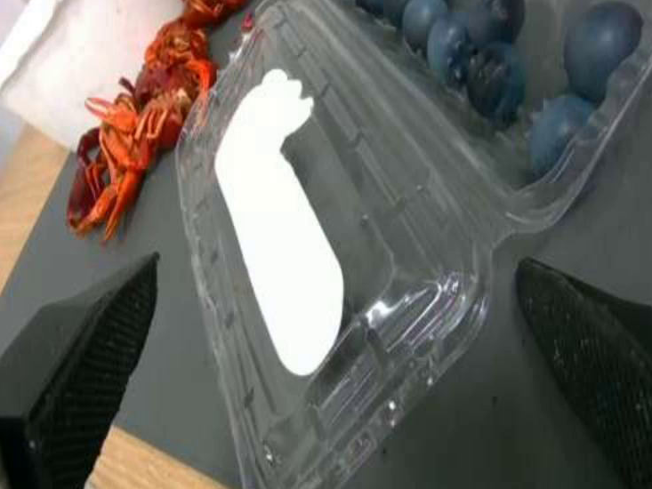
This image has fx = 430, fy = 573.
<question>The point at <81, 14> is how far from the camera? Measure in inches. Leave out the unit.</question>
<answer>13.5</answer>
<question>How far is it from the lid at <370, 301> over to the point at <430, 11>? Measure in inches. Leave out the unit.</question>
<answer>3.6</answer>
